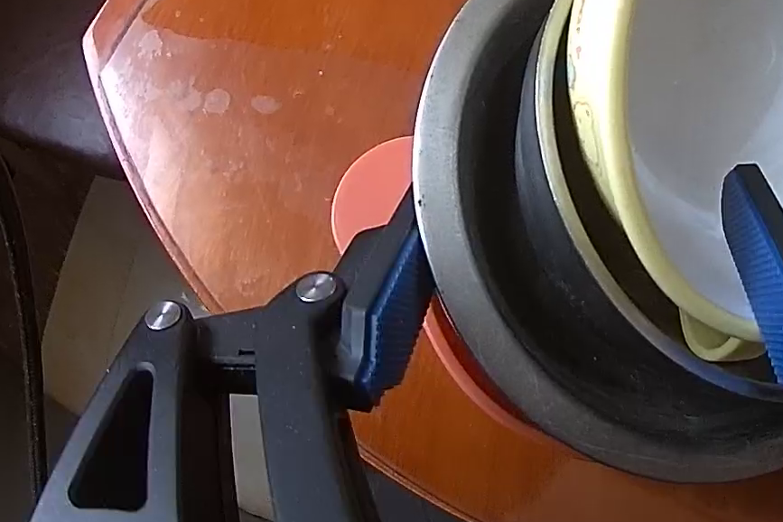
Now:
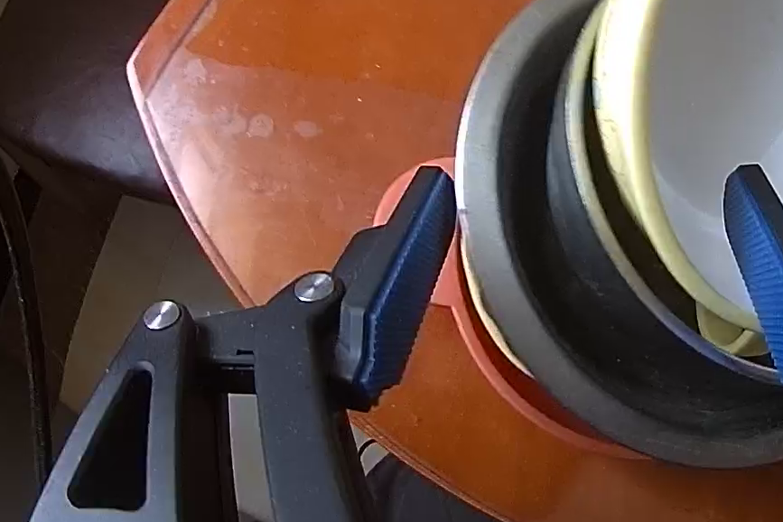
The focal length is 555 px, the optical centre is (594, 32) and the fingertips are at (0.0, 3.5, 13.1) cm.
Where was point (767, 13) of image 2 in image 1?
out of view
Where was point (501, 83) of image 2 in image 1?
[465, 56]
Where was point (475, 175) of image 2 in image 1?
[434, 159]
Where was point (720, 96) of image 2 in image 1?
[705, 71]
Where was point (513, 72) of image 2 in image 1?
[478, 44]
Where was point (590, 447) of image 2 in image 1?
[563, 452]
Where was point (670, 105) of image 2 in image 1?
[649, 86]
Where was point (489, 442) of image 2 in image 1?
[457, 444]
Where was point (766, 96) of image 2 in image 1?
[752, 78]
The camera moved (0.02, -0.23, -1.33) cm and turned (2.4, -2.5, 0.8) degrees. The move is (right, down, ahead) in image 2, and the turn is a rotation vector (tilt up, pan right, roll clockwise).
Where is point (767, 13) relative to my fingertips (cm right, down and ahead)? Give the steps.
In image 1: out of view, so can't triangulate
Estimated depth ≈ 14.3 cm
Right of the camera = (x - centre x) × depth / focal length = (767 - 594) × 14.3 / 555 = 4.5 cm
Down from the camera = (y - centre y) × depth / focal length = (13 - 32) × 14.3 / 555 = -0.5 cm
Offset = (right, down, depth) - fingertips = (4.5, -0.5, 14.3) - (0.0, 3.5, 13.1) = (4.5, -4.0, 1.2) cm
If I closed now, would that point be between the fingertips? no
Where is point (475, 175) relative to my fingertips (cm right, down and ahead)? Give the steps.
In image 1: (434, 159)
Lens distortion: too large to triangulate
Estimated depth ≈ 11.2 cm
Right of the camera ≈ -2.5 cm
Down from the camera ≈ 3.0 cm
Offset = (right, down, depth) - fingertips = (-2.5, 3.0, 11.2) - (0.0, 3.5, 13.1) = (-2.5, -0.5, -1.9) cm
If I closed now, would that point be between the fingertips? maybe
